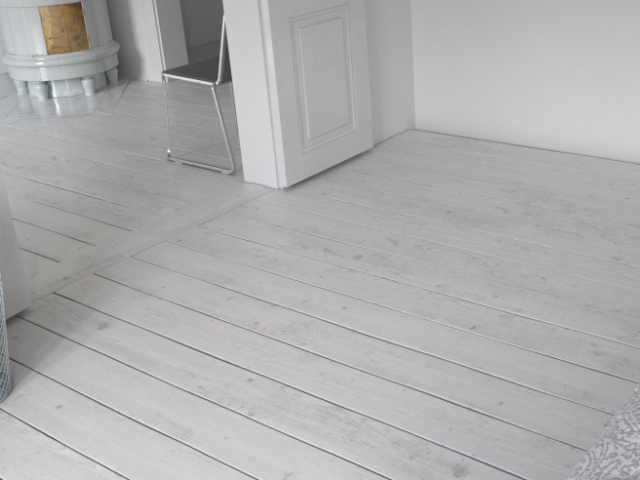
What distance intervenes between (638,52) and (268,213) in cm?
183

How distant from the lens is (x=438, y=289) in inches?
118

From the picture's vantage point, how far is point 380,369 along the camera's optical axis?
101 inches

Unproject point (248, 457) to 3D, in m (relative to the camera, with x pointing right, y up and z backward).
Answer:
(-0.18, -0.55, -2.24)

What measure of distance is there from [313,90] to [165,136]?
1.32 m

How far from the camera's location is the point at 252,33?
12.4 ft

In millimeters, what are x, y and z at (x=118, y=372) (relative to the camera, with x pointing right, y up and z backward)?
(-604, -397, -2681)

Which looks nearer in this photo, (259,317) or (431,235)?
(259,317)

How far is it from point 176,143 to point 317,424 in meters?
2.80

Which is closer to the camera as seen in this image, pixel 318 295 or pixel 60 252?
pixel 318 295

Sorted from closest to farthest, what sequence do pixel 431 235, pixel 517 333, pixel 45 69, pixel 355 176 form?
pixel 517 333 → pixel 431 235 → pixel 355 176 → pixel 45 69

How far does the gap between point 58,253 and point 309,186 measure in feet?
3.75

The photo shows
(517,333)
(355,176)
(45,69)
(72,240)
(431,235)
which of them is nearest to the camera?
(517,333)

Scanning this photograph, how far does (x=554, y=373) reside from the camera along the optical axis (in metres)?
2.45

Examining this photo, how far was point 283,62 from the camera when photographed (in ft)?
12.4

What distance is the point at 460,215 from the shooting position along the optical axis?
357 centimetres

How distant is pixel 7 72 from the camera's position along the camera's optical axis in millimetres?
6181

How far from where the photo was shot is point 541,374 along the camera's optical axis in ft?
8.05

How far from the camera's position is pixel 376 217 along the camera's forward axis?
3.63m

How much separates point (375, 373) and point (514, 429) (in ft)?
1.56

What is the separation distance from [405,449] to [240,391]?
0.55 metres

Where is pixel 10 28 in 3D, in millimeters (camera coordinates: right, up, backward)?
(-2036, 1396, -5831)

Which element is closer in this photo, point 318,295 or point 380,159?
point 318,295
